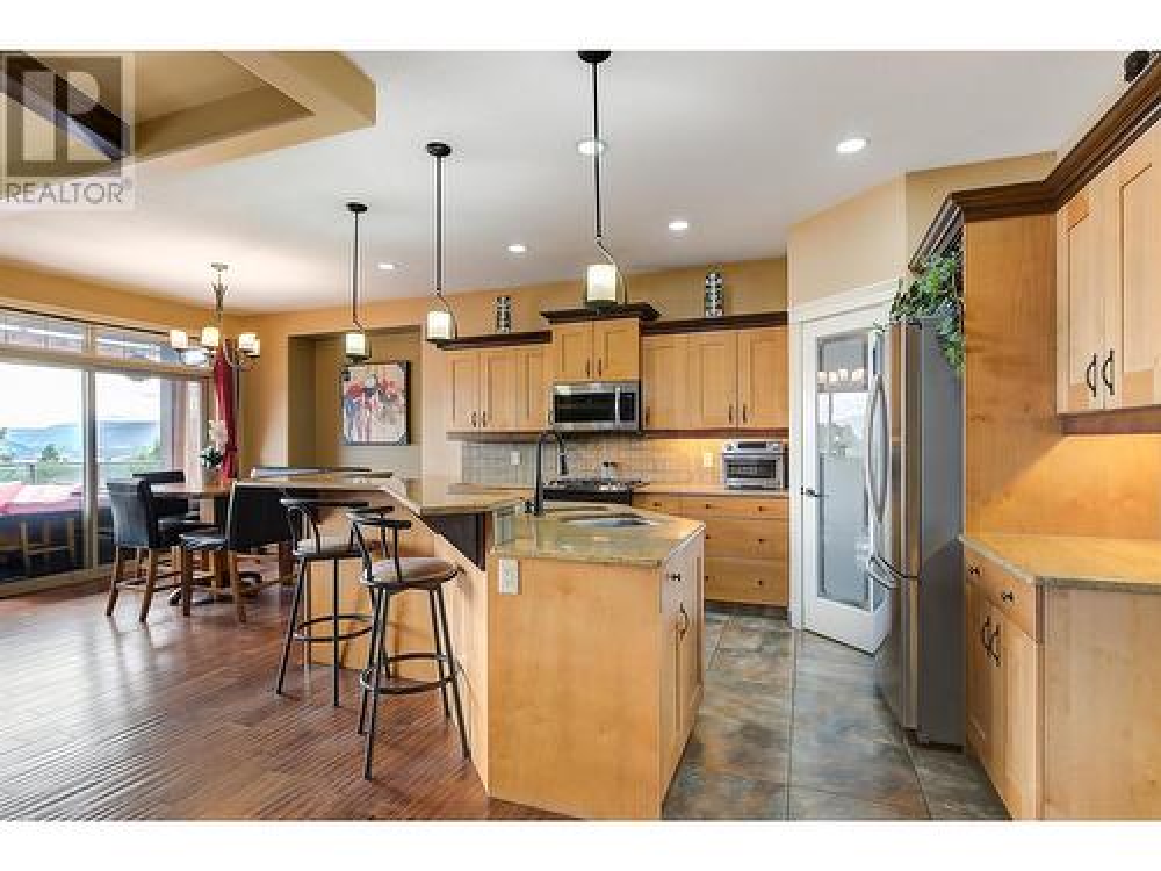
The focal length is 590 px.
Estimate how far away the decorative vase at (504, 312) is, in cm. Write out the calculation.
Edge pixels: (503, 295), (503, 333)
Actual size ≈ 37.7 cm
Apparent size = 333 - 295 = 38 px
Distance from the camera = focal length × actual size / apparent size = 590 × 37.7 / 38 = 585.3 cm
